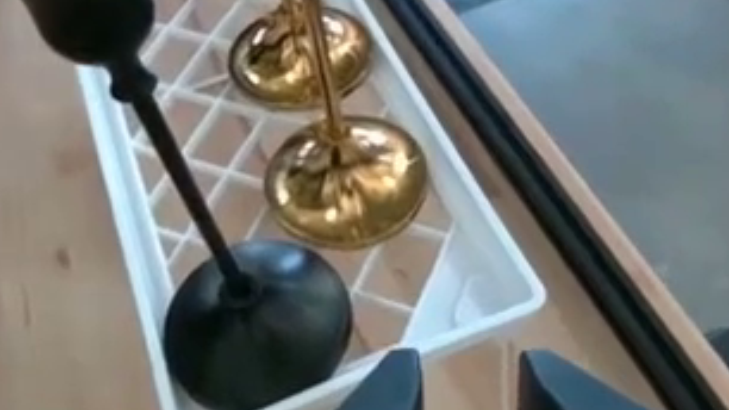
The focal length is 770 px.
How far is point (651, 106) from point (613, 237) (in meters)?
1.285

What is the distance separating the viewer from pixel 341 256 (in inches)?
11.97

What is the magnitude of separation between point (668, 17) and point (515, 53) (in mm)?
375

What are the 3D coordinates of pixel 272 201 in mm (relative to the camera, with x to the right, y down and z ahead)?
(-35, -1, 306)

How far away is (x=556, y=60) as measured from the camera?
1735 millimetres

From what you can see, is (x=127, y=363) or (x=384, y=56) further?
(x=127, y=363)

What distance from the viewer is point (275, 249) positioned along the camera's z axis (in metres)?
0.277

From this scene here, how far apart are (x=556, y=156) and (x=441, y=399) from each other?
17.7 centimetres

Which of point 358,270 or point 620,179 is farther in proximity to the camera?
point 620,179

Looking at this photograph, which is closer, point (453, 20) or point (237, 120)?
point (237, 120)

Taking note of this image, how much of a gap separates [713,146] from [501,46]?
0.517 m

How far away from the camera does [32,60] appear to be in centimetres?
62.0

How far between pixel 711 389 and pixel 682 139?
1295 mm

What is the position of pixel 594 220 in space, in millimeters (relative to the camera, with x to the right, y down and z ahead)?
(138, 9, 459)

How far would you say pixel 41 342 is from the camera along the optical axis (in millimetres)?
465

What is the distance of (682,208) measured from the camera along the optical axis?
1.464m

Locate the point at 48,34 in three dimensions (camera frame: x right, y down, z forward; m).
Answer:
(-0.062, -0.033, 0.161)

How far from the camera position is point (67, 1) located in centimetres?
15.2

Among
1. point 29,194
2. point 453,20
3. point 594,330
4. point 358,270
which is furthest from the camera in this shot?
point 453,20

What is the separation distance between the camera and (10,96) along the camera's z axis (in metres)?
0.597

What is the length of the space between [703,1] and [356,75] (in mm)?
1723

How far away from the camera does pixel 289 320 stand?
259mm

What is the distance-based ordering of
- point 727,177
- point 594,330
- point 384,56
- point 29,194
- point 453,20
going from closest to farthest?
point 384,56, point 594,330, point 29,194, point 453,20, point 727,177
